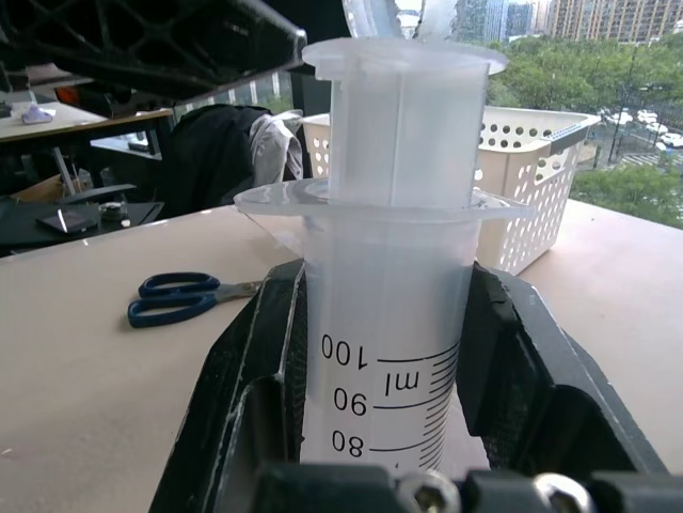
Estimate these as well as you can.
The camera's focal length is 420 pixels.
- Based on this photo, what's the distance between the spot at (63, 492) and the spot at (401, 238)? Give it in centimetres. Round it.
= 24
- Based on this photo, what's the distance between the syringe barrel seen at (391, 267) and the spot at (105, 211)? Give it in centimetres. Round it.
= 102
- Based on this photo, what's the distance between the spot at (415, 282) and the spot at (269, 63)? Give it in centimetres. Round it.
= 5
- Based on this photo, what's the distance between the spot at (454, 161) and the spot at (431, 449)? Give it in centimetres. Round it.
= 6
